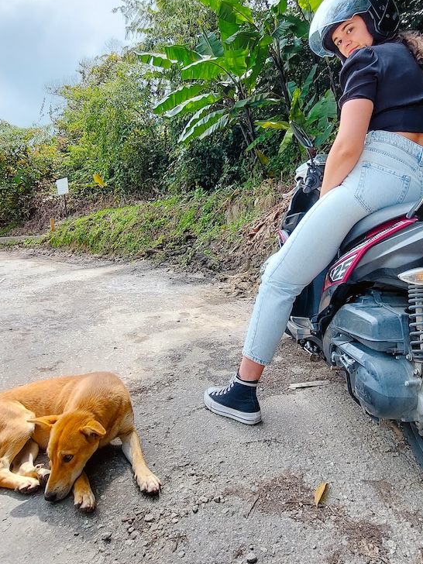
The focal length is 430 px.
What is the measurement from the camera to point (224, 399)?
87.1 inches

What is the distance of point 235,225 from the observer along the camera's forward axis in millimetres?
6386

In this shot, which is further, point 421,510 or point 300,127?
point 300,127

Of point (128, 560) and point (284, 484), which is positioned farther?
point (284, 484)

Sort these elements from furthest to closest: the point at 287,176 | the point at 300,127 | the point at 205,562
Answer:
the point at 287,176 → the point at 300,127 → the point at 205,562

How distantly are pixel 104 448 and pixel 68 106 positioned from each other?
14.6 m

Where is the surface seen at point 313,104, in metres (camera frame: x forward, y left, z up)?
(5.83, -1.48, 2.58)

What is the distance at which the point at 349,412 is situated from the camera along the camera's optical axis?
2.22 m

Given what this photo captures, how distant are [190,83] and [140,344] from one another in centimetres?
571

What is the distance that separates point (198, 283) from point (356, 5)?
149 inches

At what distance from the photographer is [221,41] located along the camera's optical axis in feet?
17.7

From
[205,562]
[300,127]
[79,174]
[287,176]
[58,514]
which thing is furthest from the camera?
[79,174]

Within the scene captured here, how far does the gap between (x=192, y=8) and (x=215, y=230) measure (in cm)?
456

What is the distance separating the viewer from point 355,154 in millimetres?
1684

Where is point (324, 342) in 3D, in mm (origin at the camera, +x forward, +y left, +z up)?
(2130, -561, -280)

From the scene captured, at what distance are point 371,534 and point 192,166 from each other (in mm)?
7434

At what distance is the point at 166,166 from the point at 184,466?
29.1ft

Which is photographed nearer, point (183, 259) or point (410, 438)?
point (410, 438)

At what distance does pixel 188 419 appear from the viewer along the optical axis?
2268 millimetres

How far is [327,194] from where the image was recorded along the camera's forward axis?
179cm

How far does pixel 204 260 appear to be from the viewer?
20.2ft

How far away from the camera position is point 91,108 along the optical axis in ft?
34.9

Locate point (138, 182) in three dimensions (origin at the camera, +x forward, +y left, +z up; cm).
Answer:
(1041, 178, 251)
